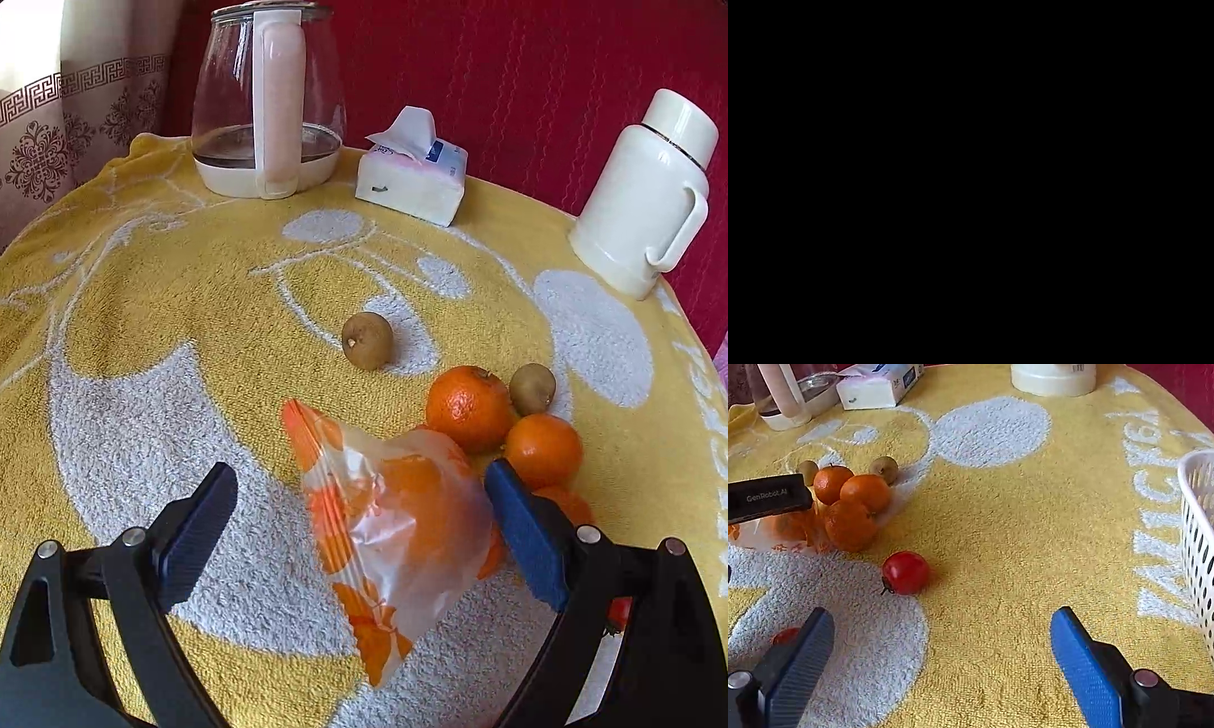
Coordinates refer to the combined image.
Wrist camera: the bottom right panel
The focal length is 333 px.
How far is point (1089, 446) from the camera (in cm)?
29.5
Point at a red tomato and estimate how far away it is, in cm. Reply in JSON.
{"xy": [906, 572], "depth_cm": 20.1}
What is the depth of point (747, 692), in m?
0.067
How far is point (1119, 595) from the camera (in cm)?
17.9
